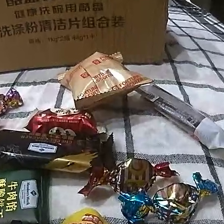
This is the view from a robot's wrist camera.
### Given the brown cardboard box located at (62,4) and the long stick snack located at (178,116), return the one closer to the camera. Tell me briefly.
The long stick snack, it seems.

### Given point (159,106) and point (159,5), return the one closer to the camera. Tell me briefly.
Point (159,106), it seems.

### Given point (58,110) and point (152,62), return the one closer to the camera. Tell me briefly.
Point (58,110), it seems.

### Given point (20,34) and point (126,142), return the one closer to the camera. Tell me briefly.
Point (126,142), it seems.

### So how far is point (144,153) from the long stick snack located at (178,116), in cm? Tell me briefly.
roughly 4.4 centimeters

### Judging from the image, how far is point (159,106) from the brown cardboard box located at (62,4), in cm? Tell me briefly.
Around 13.8 centimeters, point to point.

